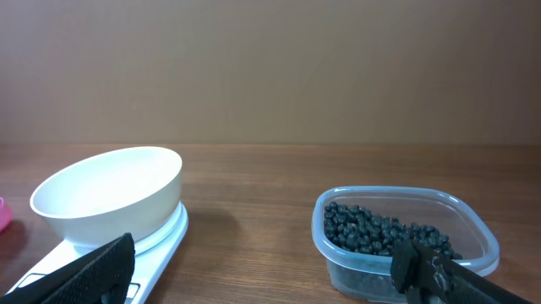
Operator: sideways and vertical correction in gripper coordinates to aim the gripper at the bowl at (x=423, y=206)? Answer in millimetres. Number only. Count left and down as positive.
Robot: [-177, 115]
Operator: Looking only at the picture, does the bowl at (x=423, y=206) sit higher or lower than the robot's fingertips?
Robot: higher
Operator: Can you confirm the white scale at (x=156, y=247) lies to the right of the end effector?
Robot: no
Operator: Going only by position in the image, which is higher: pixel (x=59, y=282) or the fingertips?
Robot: the fingertips
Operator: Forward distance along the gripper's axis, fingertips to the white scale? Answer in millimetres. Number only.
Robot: 175
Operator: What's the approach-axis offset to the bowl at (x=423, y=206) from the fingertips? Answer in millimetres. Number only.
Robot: 186
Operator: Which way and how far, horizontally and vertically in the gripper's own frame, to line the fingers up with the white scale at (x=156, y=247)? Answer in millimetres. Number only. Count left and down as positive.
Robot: [133, 168]
